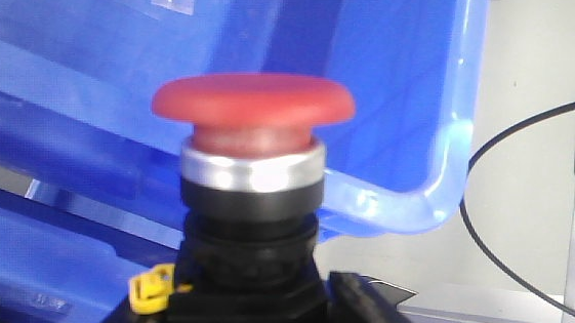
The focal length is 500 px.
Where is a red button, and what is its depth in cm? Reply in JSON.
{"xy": [245, 114], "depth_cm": 8.6}
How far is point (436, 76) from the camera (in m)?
0.205
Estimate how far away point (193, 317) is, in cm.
9.3
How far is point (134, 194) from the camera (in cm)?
18.9
